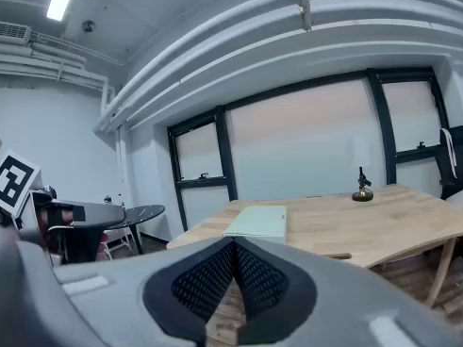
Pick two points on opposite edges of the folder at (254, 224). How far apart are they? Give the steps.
True span ~ 23.8 cm
Edge pixels: (230, 224), (286, 224)
Apparent span = 286 - 230 = 56 px
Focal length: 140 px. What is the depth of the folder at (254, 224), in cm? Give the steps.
Depth = focal length * true span / apparent span = 140 * 23.8 / 56 = 59.5 cm
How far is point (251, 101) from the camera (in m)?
1.434
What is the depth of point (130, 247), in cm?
170.5
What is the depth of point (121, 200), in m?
1.408
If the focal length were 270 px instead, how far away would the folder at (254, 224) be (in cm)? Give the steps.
Depth = focal length * true span / apparent span = 270 * 23.8 / 56 = 114.8 cm
